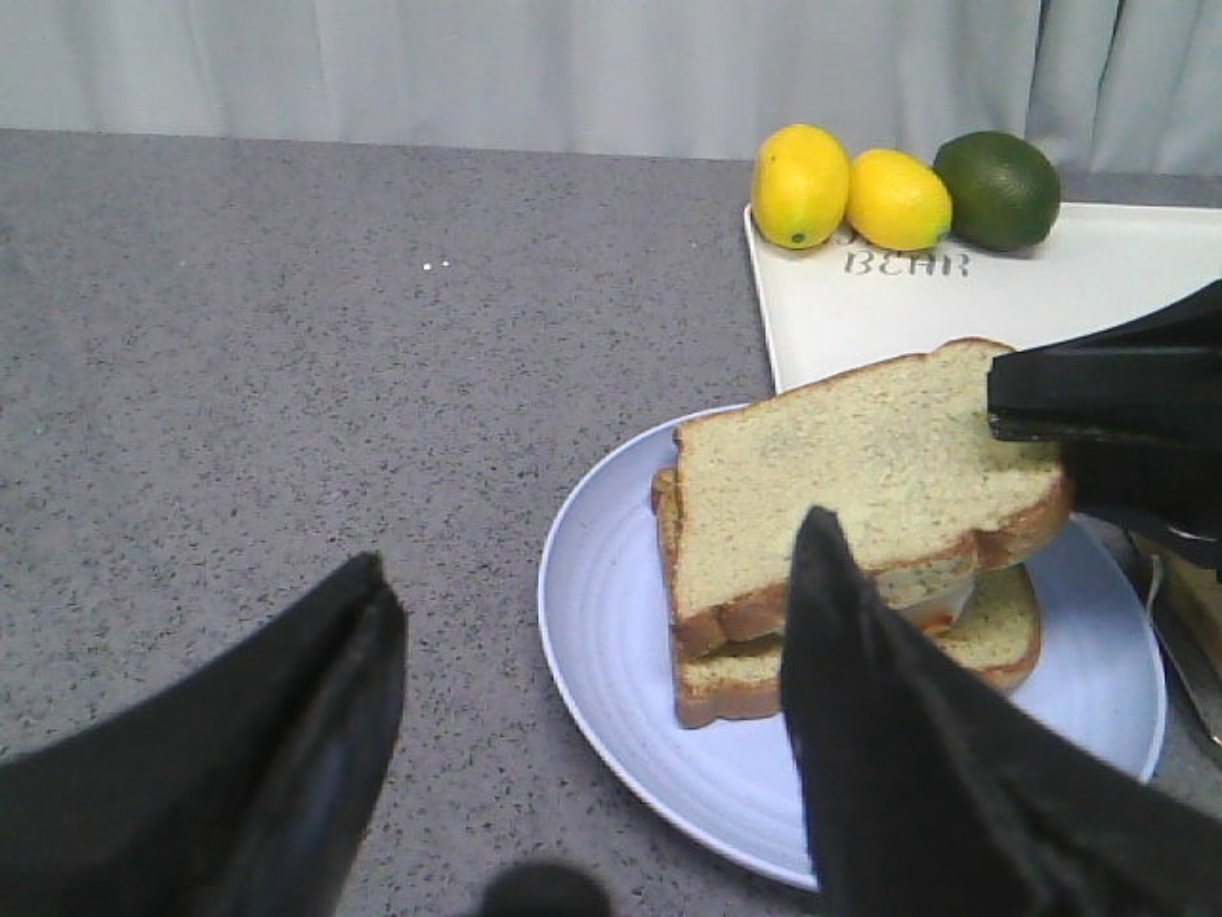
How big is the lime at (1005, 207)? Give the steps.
Real span ~ 7.8 cm
Edge pixels: (984, 133), (1018, 250)
Span in pixels = sqrt((1018 - 984)**2 + (250 - 133)**2) = 122 px
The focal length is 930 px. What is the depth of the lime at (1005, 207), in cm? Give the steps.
Distance = focal length * real span / span in pixels = 930 * 7.8 / 122 = 59.5 cm
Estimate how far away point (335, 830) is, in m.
0.092
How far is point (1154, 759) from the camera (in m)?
0.303
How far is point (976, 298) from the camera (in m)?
0.572
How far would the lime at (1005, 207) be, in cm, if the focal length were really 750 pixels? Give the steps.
Distance = focal length * real span / span in pixels = 750 * 7.8 / 122 = 48.0 cm
